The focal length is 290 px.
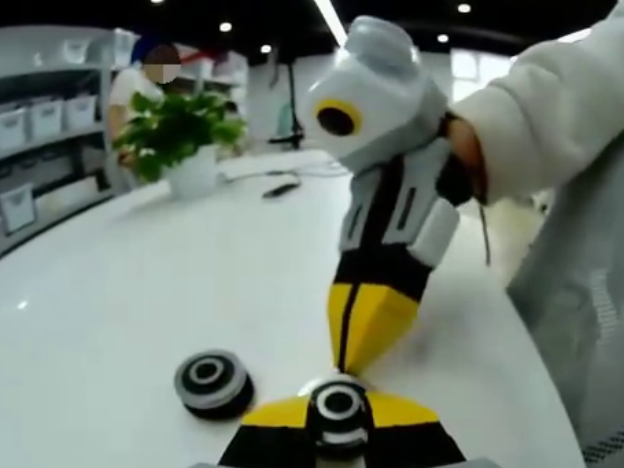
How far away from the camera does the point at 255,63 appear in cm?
428.0

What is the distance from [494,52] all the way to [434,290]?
5544 mm

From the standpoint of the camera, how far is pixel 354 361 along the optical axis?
0.133 m

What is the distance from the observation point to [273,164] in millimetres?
1199

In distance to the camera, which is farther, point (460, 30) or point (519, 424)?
point (460, 30)

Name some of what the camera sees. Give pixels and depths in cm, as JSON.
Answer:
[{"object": "free wheel", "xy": [214, 383], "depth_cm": 13.0}, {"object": "held wheel", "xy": [340, 415], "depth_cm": 11.0}]

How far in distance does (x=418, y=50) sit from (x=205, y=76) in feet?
11.106

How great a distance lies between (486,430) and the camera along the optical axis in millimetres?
100

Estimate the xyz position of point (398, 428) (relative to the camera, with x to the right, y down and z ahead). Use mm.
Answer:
(25, 57, 69)

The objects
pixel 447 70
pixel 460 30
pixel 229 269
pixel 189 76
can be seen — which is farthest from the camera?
pixel 447 70

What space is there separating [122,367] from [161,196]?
77.4 centimetres

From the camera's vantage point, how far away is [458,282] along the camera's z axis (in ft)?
0.767

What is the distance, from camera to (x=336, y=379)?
13.1 cm

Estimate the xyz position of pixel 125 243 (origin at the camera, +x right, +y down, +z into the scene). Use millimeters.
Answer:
(-321, 9, 428)

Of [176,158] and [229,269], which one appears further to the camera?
[176,158]

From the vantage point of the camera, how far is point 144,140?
61.5 centimetres

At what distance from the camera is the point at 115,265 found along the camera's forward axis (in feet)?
1.131

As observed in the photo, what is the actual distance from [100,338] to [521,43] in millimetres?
5639
